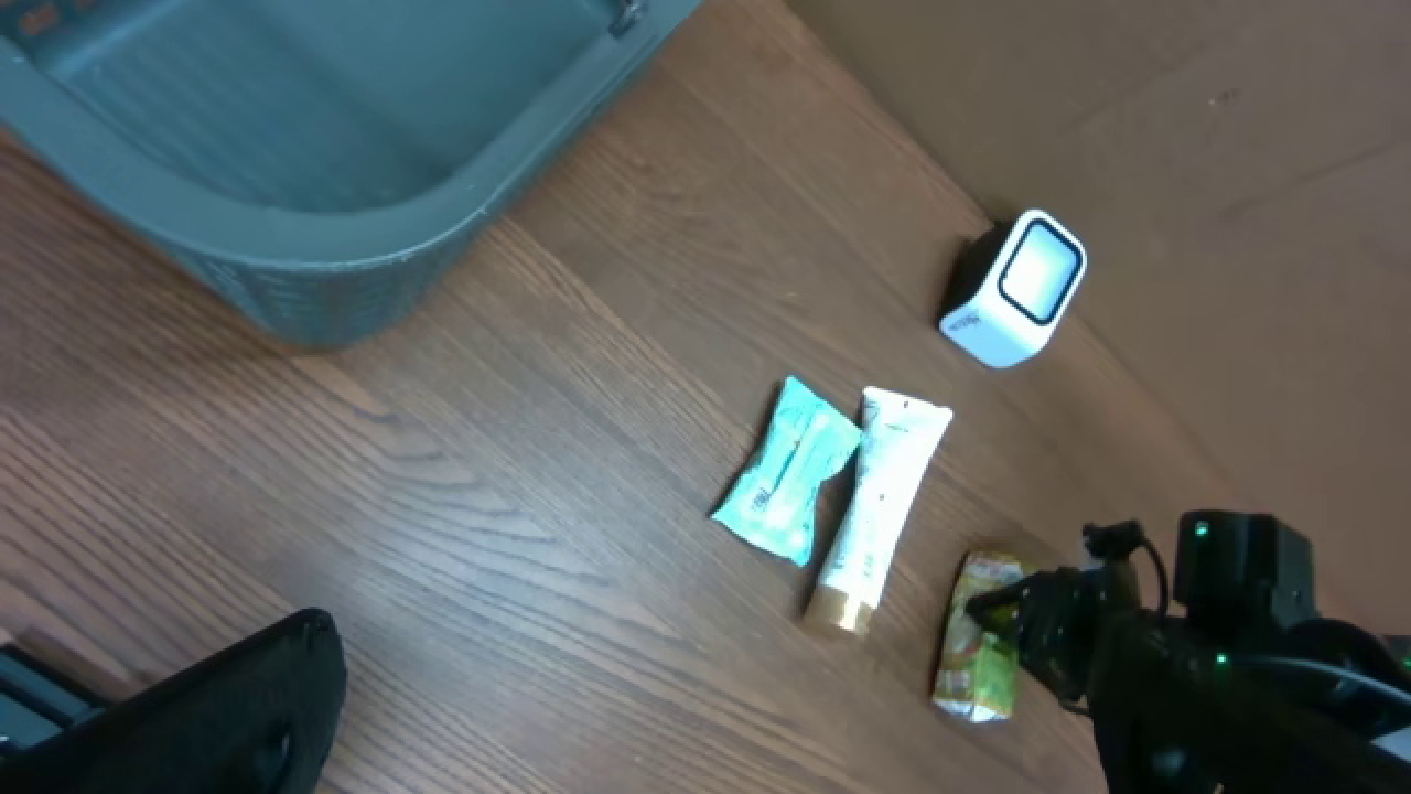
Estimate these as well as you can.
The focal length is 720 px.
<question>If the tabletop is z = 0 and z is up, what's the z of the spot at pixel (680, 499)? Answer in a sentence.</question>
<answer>Relative to the tabletop, the height of the spot at pixel (680, 499) is 0.0 cm.</answer>
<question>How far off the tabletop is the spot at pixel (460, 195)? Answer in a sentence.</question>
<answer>Measured up from the tabletop, the spot at pixel (460, 195) is at 19.9 cm.</answer>
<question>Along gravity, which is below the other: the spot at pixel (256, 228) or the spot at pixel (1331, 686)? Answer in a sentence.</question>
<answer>The one that's lower is the spot at pixel (256, 228).</answer>
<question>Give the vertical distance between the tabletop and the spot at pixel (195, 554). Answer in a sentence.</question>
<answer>Measured up from the tabletop, the spot at pixel (195, 554) is at 0.0 cm.</answer>
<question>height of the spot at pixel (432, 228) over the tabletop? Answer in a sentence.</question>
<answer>The spot at pixel (432, 228) is 20.0 cm above the tabletop.</answer>
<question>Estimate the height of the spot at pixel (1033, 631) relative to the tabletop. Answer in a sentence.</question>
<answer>Measured up from the tabletop, the spot at pixel (1033, 631) is at 10.4 cm.</answer>
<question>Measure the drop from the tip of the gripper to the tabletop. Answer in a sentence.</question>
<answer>The fingertips are 39.8 cm off the tabletop.</answer>
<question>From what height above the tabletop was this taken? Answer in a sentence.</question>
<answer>The camera is 48.8 cm above the tabletop.</answer>
